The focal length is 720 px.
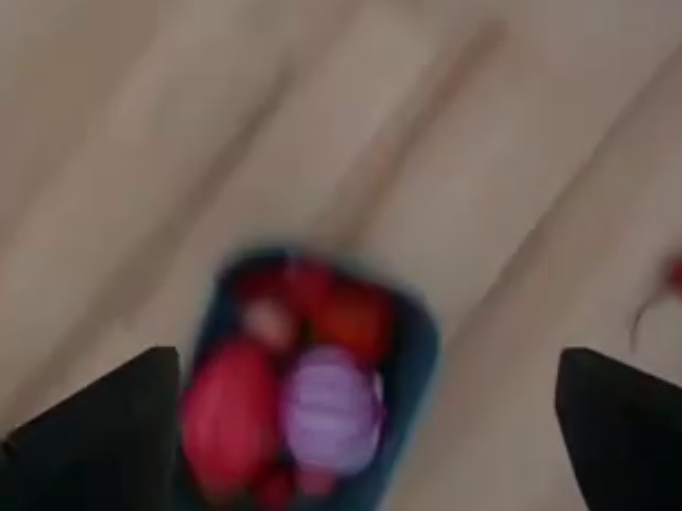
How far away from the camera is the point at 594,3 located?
1.167 ft

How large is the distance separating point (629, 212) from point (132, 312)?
25.8cm

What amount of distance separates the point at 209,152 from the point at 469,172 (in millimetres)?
129

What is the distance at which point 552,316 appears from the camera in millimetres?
379

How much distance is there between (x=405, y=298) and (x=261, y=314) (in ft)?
0.226

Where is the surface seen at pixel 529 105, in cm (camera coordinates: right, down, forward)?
(9.3, -7.4, 36.1)

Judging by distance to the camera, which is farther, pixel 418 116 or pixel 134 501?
pixel 418 116

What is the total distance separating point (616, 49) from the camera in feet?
1.182

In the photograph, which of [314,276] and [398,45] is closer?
[314,276]

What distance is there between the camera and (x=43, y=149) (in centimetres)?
34.4

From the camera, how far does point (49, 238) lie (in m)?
0.351

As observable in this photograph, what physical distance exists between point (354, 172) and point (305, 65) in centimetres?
5.7

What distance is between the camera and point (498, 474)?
0.391 meters

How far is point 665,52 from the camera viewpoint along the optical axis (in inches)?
14.27

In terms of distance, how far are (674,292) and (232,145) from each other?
0.788ft

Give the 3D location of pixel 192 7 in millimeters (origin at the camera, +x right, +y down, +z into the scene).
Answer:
(-71, -118, 340)

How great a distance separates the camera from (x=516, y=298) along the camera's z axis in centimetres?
37.6

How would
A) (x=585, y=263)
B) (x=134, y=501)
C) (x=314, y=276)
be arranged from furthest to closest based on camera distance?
1. (x=585, y=263)
2. (x=314, y=276)
3. (x=134, y=501)

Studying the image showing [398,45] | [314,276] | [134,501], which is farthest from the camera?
[398,45]

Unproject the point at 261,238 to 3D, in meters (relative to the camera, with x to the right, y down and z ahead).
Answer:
(-0.040, -0.008, 0.360)

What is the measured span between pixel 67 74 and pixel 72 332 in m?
0.127

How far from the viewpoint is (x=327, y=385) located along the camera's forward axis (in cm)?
32.1

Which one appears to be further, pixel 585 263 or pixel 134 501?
pixel 585 263
